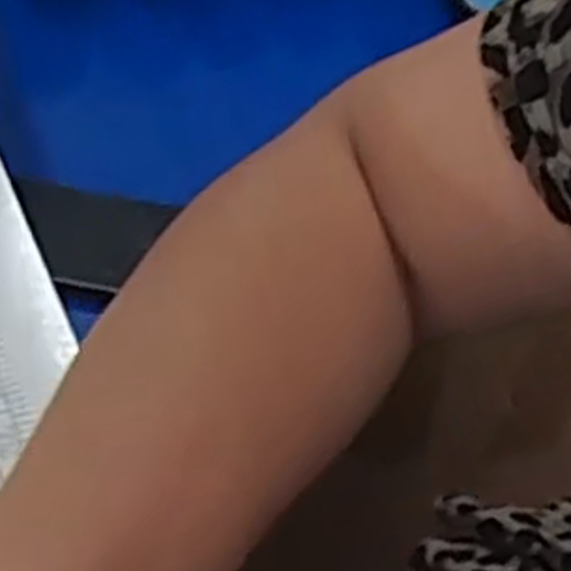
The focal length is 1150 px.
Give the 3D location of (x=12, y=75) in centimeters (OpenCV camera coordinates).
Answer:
(-22.0, -16.9, 90.7)

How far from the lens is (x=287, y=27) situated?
40.68 inches

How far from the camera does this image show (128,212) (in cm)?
62.9

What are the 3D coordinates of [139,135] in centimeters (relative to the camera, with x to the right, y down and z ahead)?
(-13.0, -13.3, 100.8)

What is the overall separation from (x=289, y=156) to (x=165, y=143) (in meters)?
0.691

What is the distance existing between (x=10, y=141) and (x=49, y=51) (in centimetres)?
10.5

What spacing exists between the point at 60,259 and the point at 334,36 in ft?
1.897

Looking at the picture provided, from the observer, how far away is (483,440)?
2.467ft

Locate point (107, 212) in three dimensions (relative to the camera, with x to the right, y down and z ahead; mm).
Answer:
(-98, -40, 621)

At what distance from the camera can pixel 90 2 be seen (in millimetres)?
874

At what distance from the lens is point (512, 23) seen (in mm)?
315

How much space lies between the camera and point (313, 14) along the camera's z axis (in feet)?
3.416

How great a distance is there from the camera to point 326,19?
1.063 meters

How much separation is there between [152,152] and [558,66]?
753 millimetres

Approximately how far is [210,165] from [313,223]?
2.484 feet

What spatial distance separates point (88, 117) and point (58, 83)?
53mm

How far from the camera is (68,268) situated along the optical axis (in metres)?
0.596

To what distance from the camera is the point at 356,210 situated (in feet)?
1.120
